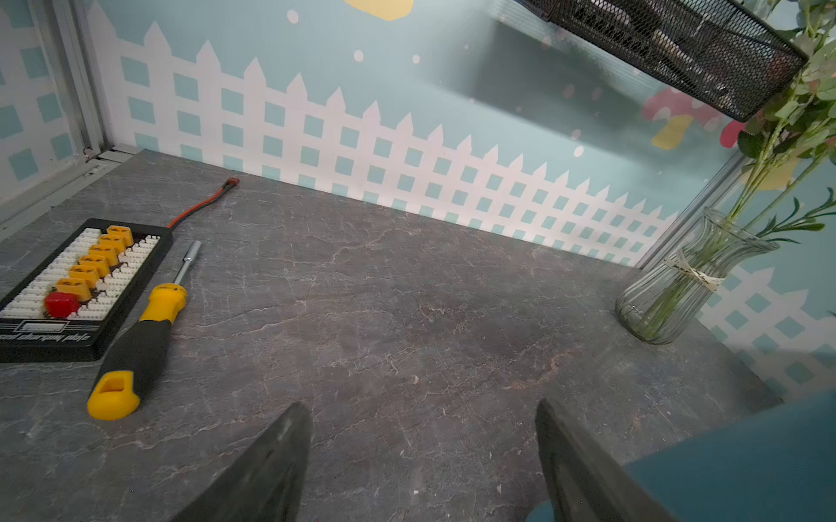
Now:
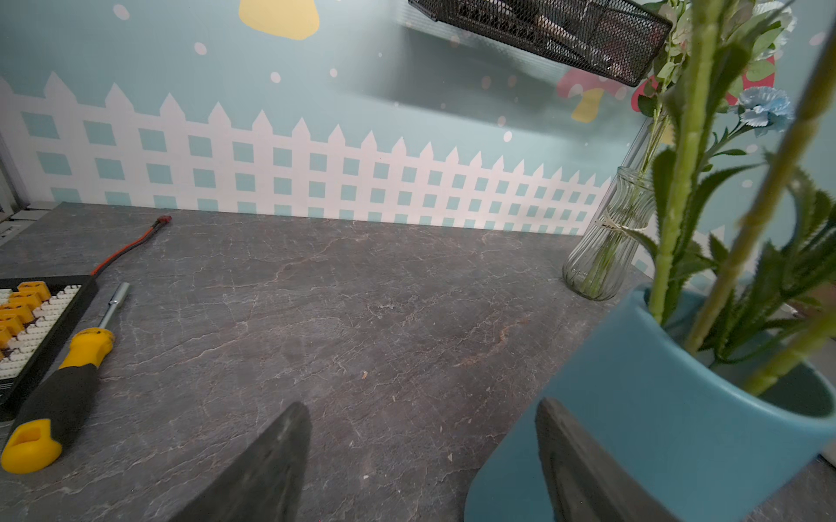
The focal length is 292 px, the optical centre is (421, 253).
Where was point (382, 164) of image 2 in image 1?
[444, 160]
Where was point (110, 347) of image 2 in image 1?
[183, 305]
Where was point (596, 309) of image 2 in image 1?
[649, 352]
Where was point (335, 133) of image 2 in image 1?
[404, 121]
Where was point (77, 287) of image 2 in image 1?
[157, 238]
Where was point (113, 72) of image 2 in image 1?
[208, 30]
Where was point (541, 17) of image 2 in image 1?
[659, 32]
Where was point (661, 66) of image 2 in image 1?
[782, 104]
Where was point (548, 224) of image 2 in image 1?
[600, 249]
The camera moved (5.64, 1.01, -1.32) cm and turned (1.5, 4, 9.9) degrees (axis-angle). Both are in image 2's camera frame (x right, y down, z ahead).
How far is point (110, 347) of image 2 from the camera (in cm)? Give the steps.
Same point in image 1: (183, 305)
Lens distortion: small
With the camera's turn undone = (183, 305) rotated by (-1.5, -4, -9.9) degrees = (160, 361)
Parallax in x = 160 - 110 = 50 px
Pixels from centre = 160 - 421 = -261 px
Depth = (focal length * move right - pixels from centre * move ahead) / parallax = (292 * 5.64 - (-261) * (-1.32)) / 50 = (1646.88 - 344.52) / 50 = 1302.36 / 50 = 26.0 cm
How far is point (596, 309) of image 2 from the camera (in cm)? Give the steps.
Same point in image 1: (649, 352)
Lens distortion: small
With the camera's turn undone = (649, 352) rotated by (-1.5, -4, -9.9) degrees = (633, 318)
Parallax in x = 633 - 596 = 37 px
Pixels from centre = 633 - 421 = 212 px
Depth = (focal length * move right - pixels from centre * move ahead) / parallax = (292 * 5.64 - 212 * (-1.32)) / 37 = (1646.88 - (-279.84)) / 37 = 1926.72 / 37 = 52.1 cm
